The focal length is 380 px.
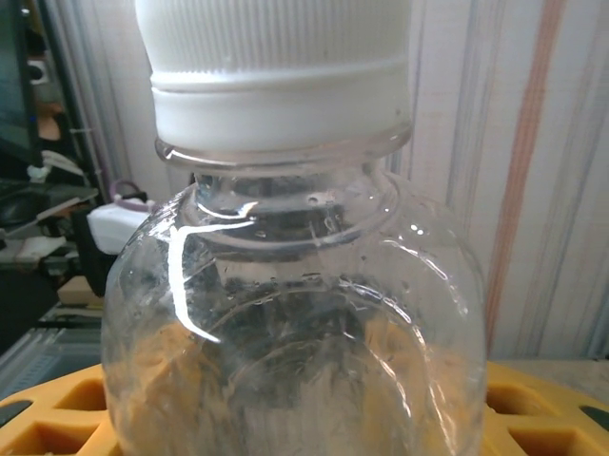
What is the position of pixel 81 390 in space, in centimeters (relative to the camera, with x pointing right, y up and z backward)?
(-4.2, -3.1, -7.0)

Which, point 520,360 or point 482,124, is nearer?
point 482,124

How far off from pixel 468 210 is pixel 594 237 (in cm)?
24.9

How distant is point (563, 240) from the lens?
0.717 meters

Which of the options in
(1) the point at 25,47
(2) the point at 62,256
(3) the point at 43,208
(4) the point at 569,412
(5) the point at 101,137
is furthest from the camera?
(2) the point at 62,256

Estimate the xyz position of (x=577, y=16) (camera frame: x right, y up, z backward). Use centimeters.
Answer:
(42.0, 32.0, -56.9)

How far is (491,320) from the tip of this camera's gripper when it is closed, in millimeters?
834

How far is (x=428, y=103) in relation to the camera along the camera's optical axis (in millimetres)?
634

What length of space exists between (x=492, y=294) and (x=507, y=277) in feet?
0.157

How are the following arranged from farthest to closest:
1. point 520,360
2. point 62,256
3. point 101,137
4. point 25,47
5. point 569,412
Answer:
point 62,256 > point 520,360 > point 101,137 > point 25,47 > point 569,412

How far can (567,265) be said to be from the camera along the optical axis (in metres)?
0.738

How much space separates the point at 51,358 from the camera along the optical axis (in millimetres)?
812

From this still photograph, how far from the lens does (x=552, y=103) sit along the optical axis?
0.621 meters

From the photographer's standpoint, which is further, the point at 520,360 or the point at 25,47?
the point at 520,360

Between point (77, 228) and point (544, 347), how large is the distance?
928mm

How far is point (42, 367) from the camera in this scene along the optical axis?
2.588 feet

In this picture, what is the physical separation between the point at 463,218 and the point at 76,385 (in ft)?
2.408

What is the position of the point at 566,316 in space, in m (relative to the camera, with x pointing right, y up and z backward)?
(0.560, -0.193, -0.786)

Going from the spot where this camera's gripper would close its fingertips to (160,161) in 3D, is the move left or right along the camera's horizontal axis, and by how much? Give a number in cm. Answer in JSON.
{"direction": "left", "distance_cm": 26.5}

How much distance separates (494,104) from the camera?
2.058 feet

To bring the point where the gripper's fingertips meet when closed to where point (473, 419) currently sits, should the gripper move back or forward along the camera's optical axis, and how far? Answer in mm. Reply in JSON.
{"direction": "back", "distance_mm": 32}

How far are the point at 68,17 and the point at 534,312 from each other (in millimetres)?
1030

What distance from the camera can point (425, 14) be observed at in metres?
0.581

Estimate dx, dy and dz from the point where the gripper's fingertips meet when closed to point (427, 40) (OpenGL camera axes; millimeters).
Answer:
(200, 331, -501)

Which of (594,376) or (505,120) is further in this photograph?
(594,376)

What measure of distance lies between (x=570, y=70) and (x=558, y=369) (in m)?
0.555

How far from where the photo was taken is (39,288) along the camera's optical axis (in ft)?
3.622
